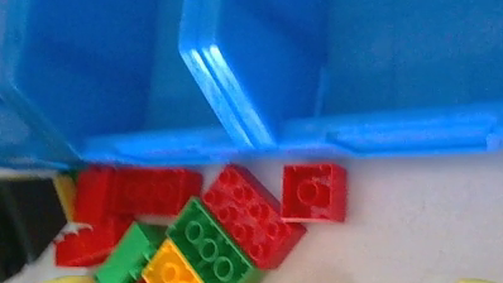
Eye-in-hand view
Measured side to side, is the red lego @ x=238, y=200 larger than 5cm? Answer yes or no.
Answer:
no
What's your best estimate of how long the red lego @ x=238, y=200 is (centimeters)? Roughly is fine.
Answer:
6cm
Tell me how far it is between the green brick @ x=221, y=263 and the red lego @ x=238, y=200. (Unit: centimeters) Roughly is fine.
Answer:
4cm
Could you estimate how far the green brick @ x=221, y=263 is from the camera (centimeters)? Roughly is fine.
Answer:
30cm
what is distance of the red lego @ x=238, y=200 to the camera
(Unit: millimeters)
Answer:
301mm
